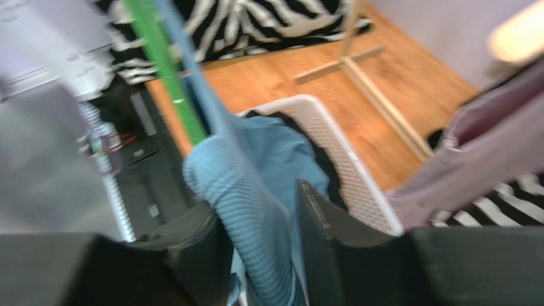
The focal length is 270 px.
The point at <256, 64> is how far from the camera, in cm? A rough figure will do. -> 74 cm.
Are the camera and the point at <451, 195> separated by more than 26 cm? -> Yes.
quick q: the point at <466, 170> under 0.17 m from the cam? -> No.
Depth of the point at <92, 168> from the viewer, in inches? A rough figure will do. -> 23 in.
